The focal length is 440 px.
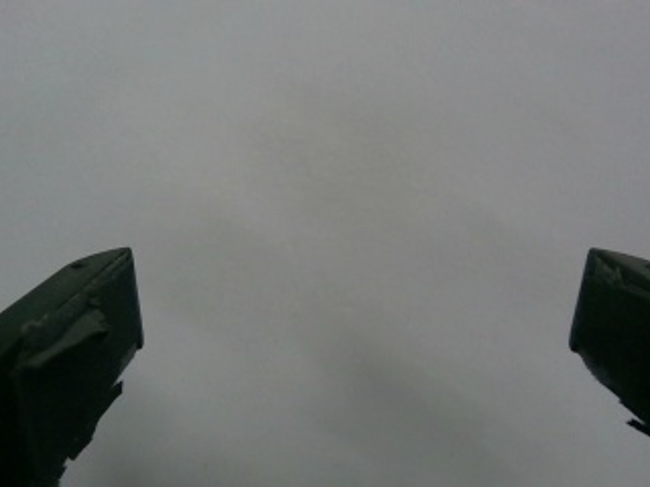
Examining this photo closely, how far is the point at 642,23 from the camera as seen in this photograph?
0.22 m

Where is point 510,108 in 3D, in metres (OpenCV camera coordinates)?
(0.084, -0.061, 0.201)

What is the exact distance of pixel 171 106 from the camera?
0.644ft

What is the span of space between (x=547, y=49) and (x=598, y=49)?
0.03m

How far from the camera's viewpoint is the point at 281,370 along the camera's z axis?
15.3cm

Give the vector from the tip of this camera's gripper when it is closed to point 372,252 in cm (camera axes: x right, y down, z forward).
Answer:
(1.3, -0.3, 5.9)

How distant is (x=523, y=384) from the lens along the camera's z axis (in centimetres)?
15.3

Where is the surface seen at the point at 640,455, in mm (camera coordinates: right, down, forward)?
(102, 69, 145)

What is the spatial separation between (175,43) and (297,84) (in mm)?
65

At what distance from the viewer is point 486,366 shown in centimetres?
15.5

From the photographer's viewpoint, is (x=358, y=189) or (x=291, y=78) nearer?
(x=358, y=189)

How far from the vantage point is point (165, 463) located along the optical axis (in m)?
0.14

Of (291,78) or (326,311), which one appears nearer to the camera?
(326,311)

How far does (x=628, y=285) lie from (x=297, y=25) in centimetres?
19.4

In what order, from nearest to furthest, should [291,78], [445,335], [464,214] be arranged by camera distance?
1. [445,335]
2. [464,214]
3. [291,78]

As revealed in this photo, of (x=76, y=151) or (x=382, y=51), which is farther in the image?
(x=382, y=51)

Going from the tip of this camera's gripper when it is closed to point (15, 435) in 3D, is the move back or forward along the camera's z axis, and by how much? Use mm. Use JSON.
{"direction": "back", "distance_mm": 56}

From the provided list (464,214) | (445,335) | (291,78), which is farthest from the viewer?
(291,78)

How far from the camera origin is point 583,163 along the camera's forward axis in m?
0.19

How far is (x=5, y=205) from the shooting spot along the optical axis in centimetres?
17.5

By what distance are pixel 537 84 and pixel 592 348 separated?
16.3cm

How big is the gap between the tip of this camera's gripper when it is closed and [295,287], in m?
0.06

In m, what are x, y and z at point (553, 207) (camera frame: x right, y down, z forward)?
(0.093, -0.014, 0.181)

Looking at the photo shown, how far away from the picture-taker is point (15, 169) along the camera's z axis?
18.1 centimetres

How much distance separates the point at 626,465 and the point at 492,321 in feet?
0.19

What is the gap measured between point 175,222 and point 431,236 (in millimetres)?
101

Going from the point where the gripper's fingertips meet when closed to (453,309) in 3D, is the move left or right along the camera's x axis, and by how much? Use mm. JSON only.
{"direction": "right", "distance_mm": 42}
